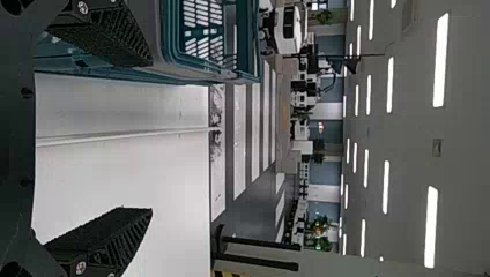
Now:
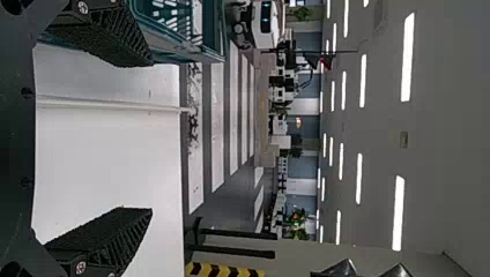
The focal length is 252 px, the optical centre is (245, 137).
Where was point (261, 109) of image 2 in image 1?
[283, 113]
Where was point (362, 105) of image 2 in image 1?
[389, 110]
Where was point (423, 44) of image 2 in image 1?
[459, 46]
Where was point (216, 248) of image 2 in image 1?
[238, 257]
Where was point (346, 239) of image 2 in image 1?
[371, 251]
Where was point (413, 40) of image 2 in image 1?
[447, 43]
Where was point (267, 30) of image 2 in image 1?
[290, 36]
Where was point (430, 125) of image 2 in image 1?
[468, 133]
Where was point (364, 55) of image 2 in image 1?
[391, 59]
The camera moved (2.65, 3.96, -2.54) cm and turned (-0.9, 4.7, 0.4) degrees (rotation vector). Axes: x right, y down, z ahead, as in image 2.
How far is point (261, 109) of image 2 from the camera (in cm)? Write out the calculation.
Match in image 1: (283, 113)
Lens distortion: small
With the camera's turn undone = (283, 113) rotated by (0.9, -4.7, -0.4) degrees = (262, 109)
Disparity in x = 262 - 261 = 1 px, too small to triangulate
Depth by eye ≈ 717.7 cm
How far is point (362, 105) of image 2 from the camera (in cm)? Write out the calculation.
Match in image 1: (389, 110)
Lens distortion: small
With the camera's turn undone = (389, 110) rotated by (0.9, -4.7, -0.4) degrees = (363, 106)
Disparity in x = 363 - 362 = 1 px, too small to triangulate
Depth by eye ≈ 609.5 cm
